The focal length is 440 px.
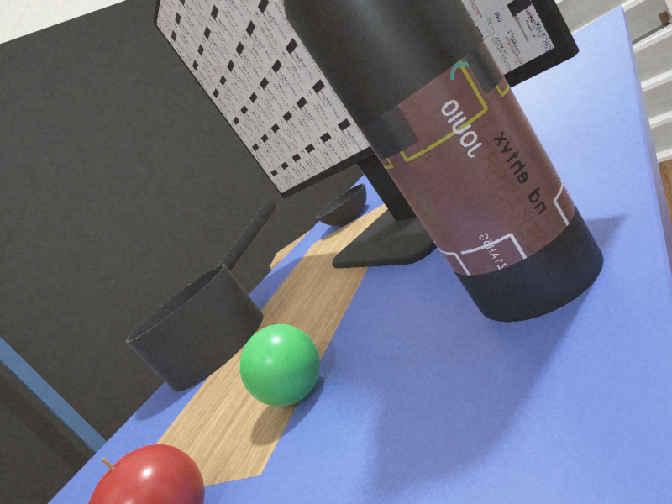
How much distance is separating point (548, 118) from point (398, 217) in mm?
251

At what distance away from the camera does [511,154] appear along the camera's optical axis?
0.811ft

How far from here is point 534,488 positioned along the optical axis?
18.5 cm

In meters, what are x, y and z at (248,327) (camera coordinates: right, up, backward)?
(-0.121, -0.104, -0.613)

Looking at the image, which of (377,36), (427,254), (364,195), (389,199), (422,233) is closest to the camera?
(377,36)

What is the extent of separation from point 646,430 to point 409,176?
0.17 meters

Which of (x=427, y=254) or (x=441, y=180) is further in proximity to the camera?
(x=427, y=254)

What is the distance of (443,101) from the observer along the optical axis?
236 millimetres

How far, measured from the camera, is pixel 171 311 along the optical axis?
712 mm

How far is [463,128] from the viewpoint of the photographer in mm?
240

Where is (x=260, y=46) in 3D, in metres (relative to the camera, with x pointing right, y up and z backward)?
(-0.095, 0.259, -0.560)

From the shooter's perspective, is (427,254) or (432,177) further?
(427,254)

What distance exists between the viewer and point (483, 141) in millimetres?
243

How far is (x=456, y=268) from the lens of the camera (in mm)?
294

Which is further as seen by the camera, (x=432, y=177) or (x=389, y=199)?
(x=389, y=199)

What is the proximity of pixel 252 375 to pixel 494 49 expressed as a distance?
31.2 cm

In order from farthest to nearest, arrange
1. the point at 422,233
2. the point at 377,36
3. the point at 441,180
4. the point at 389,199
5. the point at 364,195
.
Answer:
1. the point at 364,195
2. the point at 389,199
3. the point at 422,233
4. the point at 441,180
5. the point at 377,36

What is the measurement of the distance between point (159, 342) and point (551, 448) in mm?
490

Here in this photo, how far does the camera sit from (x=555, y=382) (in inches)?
8.85

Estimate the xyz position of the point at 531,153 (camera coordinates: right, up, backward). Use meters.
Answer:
(0.111, 0.056, -0.253)

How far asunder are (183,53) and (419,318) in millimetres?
618

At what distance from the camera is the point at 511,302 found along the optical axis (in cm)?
27.8

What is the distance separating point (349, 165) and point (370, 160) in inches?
1.34
